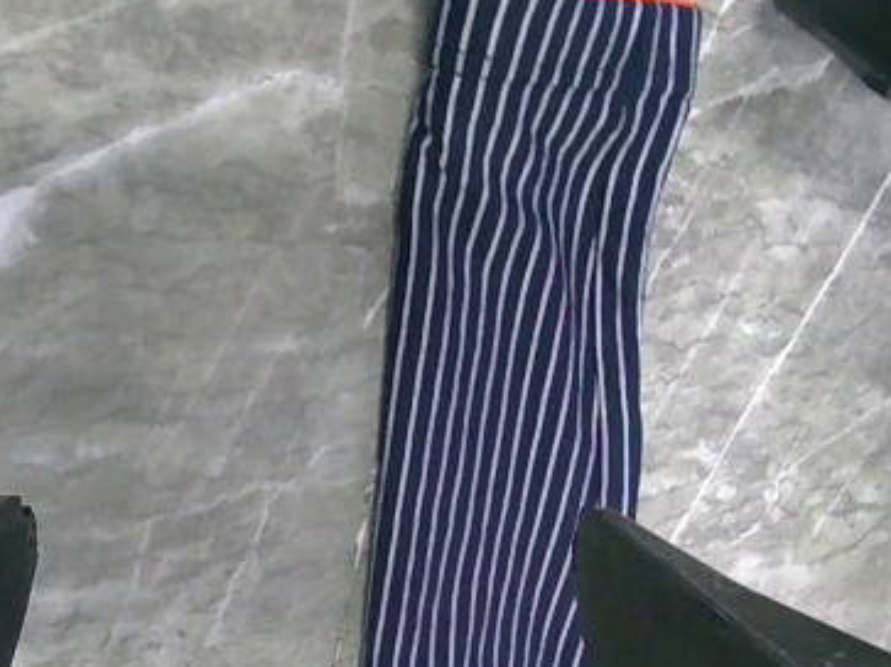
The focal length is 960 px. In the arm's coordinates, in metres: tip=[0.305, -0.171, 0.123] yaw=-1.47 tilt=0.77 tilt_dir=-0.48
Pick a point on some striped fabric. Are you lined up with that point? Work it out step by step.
Striped fabric: pixel (565, 50)
Going straight down, the gripper lands at: (115, 378)
Gap right in the picture ≈ 0.119 m
Gap up in the picture ≈ 0.083 m
Picture right, in the arm's axes = (cos(yaw), sin(yaw)) = (cos(-1.47), sin(-1.47)) = (0.101, -0.995)
Picture up, in the arm's axes = (-sin(yaw), cos(yaw)) = (0.995, 0.101)
Move = gap right × picture right + gap up × picture up = 0.119 × (0.101, -0.995) + 0.083 × (0.995, 0.101) = (0.095, -0.110) m
Target = tip + move = (0.305, -0.171) + (0.095, -0.110) = (0.400, -0.281) m
Length of the move = √(0.095² + (-0.110)²) = 0.145 m
Lined up (within 0.02 m)? 0.145 ≥ 0.02, so no
